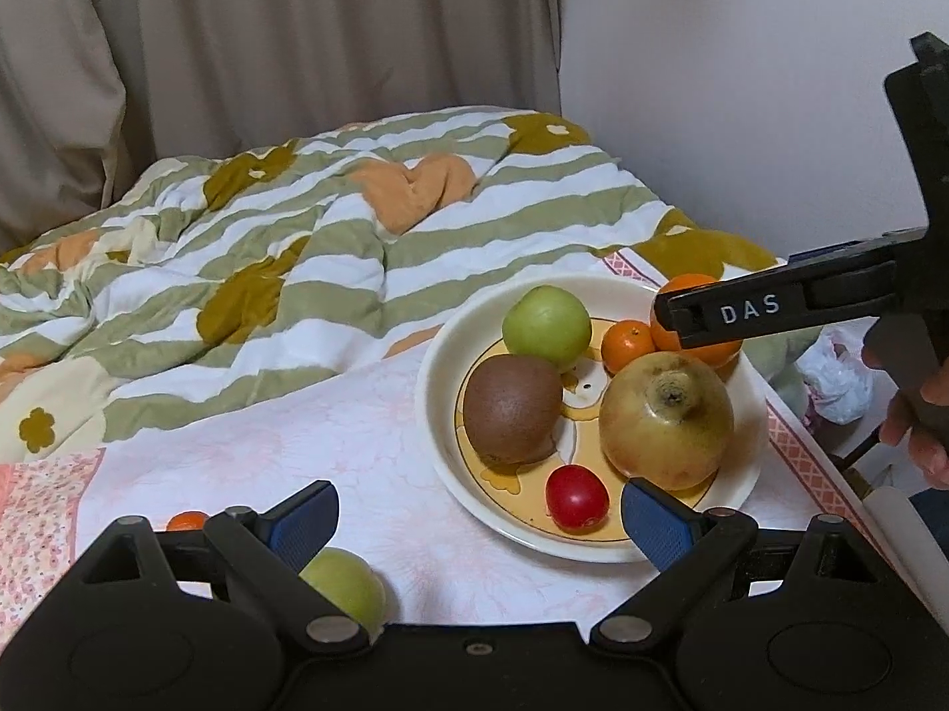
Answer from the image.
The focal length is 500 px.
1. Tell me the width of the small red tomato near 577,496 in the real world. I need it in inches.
1.2 in.
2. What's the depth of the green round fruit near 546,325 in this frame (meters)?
0.283 m.
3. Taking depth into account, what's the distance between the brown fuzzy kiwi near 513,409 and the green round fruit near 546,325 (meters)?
0.058 m.
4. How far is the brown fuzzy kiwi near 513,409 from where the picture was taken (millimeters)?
255 mm.
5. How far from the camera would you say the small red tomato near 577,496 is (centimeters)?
23.3 cm.
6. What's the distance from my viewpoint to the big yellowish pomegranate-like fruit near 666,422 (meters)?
0.223 m.
